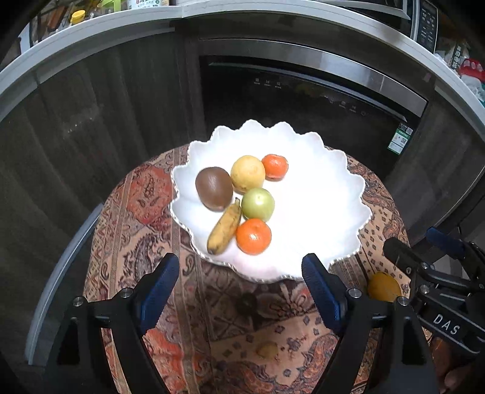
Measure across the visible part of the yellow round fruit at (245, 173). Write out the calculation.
Actual size ≈ 5.2 cm
Endpoints: (231, 178), (264, 167)
Apparent size = √((264 − 231)² + (178 − 167)²) = 35 px
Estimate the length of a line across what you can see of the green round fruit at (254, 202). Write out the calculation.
Actual size ≈ 4.5 cm
Endpoints: (242, 201), (274, 206)
Apparent size = √((274 − 242)² + (206 − 201)²) = 32 px
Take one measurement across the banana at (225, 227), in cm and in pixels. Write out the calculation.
Actual size ≈ 2.5 cm
Endpoints: (217, 222), (235, 233)
Apparent size = √((235 − 217)² + (233 − 222)²) = 21 px
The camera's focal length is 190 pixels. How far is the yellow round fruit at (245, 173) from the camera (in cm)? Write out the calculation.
Depth = focal length × actual size / apparent size = 190 × 5.2 / 35 = 28.2 cm
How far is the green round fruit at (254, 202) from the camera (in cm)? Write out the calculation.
Depth = focal length × actual size / apparent size = 190 × 4.5 / 32 = 26.7 cm
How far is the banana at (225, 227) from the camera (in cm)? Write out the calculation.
Depth = focal length × actual size / apparent size = 190 × 2.5 / 21 = 22.6 cm
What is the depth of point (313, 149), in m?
0.313
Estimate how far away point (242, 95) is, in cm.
44.3
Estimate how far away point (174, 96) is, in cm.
44.3
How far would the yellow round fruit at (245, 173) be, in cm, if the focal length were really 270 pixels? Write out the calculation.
Depth = focal length × actual size / apparent size = 270 × 5.2 / 35 = 40.1 cm
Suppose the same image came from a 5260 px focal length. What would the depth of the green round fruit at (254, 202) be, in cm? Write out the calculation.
Depth = focal length × actual size / apparent size = 5260 × 4.5 / 32 = 739.7 cm
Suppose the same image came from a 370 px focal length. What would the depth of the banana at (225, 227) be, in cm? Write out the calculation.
Depth = focal length × actual size / apparent size = 370 × 2.5 / 21 = 44.0 cm
